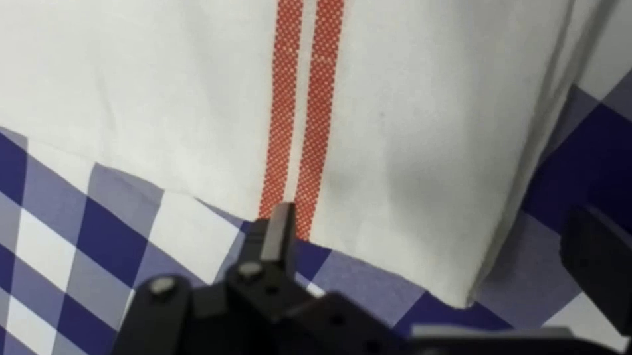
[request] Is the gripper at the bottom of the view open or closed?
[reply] The gripper looks closed, with its fingers together.
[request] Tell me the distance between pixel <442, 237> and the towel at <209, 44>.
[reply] 11.5 cm
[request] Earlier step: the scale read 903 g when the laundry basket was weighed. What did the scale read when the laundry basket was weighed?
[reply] 903 g
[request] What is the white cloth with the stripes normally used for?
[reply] It is normally used for drying dishes or hands.
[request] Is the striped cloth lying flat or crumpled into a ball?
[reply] It is lying mostly flat on the checkered surface.
